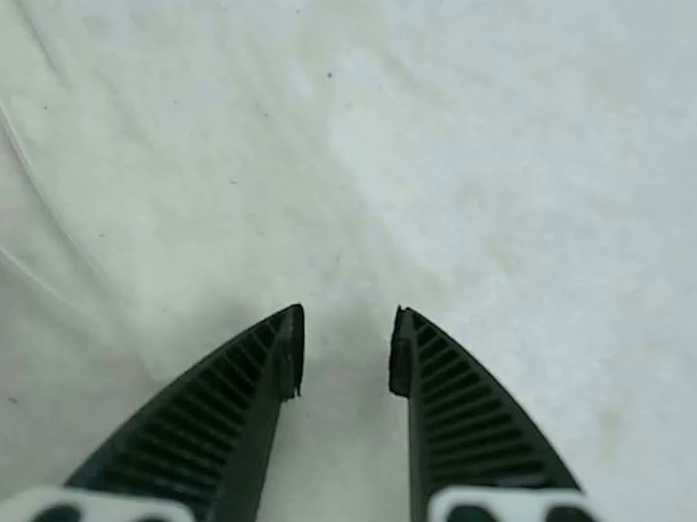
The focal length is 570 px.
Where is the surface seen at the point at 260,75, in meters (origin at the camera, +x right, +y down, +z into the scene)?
(-0.024, -0.050, 0.154)

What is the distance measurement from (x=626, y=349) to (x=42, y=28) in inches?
6.88

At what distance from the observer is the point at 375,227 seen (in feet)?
0.49

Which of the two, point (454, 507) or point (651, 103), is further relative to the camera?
point (651, 103)

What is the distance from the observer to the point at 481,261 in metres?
0.15

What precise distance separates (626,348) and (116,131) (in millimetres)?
143

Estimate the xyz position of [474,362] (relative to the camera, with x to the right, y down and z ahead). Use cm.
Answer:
(2.5, 2.0, 11.2)

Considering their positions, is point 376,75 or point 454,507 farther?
point 376,75

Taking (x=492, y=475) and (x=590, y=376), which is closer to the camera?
(x=492, y=475)

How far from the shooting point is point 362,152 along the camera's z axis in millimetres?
151

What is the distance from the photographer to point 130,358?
0.485 feet

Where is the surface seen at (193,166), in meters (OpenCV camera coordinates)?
(-0.041, -0.025, 0.152)

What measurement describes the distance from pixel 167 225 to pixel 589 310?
0.11 metres

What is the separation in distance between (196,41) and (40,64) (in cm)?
4.4

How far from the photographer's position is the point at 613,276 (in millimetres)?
145

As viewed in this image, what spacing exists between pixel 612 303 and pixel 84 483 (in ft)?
0.40

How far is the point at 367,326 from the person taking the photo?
146mm

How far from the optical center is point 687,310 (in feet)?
0.47

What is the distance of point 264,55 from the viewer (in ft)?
0.51

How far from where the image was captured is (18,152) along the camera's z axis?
0.15 meters

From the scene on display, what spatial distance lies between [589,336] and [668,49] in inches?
3.09
